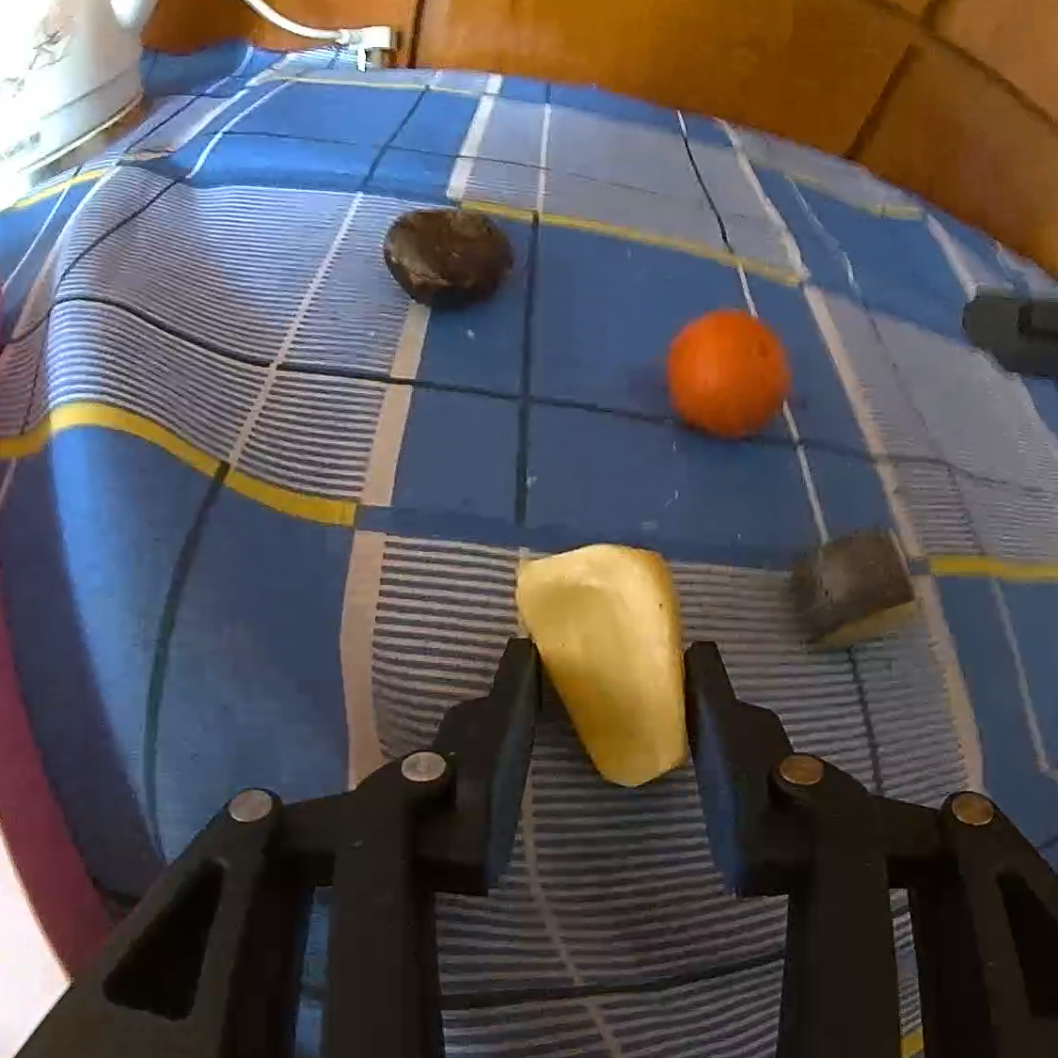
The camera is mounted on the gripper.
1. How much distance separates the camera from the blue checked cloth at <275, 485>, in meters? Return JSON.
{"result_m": 0.13}
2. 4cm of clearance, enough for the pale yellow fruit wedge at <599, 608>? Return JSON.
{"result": true}
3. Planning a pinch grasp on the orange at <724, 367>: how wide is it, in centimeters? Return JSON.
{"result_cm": 4}
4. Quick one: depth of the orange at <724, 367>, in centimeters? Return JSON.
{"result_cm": 16}
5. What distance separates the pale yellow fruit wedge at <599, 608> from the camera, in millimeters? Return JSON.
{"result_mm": 103}
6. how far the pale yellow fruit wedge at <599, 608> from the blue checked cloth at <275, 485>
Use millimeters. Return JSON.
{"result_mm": 87}
